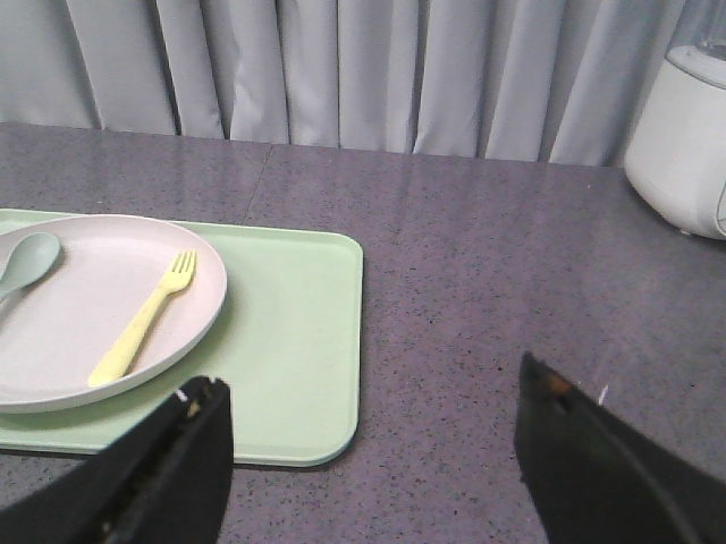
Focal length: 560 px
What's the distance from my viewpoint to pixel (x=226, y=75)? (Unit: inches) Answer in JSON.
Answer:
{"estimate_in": 29.1}
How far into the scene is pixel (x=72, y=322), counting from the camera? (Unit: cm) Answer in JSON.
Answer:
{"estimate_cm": 43.5}
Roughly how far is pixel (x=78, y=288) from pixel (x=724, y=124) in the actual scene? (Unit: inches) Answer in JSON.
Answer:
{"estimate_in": 24.3}
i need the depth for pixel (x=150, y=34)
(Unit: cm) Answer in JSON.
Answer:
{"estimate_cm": 69.9}
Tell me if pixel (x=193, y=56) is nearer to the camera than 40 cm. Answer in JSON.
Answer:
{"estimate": false}
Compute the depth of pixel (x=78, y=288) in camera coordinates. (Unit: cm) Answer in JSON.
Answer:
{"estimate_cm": 46.9}
